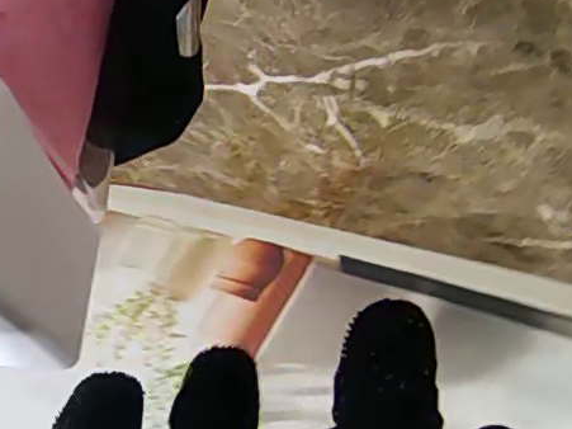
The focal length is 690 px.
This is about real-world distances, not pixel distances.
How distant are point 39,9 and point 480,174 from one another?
1.344 ft

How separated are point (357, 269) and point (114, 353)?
29.0cm

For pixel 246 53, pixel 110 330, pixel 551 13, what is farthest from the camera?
pixel 110 330

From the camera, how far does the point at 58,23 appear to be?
0.127 m

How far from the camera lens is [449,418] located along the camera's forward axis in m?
0.619

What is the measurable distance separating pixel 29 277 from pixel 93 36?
2.12 inches

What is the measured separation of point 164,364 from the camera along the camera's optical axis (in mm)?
745

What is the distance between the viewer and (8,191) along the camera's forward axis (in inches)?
4.15

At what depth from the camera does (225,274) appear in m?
0.791

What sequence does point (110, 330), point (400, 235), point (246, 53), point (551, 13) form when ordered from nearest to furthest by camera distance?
point (551, 13) < point (246, 53) < point (400, 235) < point (110, 330)

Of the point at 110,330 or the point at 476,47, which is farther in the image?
the point at 110,330

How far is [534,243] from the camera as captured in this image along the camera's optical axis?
535mm

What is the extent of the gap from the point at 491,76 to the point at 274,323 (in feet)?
1.227

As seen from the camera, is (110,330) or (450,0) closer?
(450,0)

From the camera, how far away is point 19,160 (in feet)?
0.358

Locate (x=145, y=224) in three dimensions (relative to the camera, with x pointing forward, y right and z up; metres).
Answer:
(0.876, -0.179, -0.011)

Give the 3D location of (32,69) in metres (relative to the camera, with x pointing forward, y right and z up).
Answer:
(0.119, -0.044, 0.026)

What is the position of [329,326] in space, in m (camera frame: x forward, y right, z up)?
(0.706, 0.040, -0.112)

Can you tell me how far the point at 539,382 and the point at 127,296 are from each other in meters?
0.446

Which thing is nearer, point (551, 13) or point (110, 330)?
point (551, 13)

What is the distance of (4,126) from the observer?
0.104 m

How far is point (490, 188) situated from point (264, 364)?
0.297 metres

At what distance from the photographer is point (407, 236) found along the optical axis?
0.604 metres
